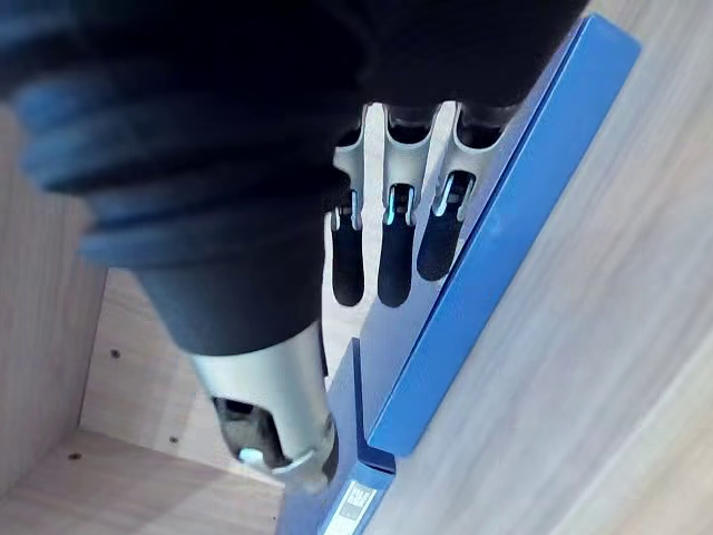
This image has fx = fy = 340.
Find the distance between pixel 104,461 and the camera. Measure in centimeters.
44.7 cm.
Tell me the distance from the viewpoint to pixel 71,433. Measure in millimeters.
459 mm.
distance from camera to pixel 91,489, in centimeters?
40.5 cm.
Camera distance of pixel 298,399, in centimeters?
7.8 cm.
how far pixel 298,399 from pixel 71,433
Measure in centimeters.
56.1 cm.
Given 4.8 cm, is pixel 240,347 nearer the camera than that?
No.
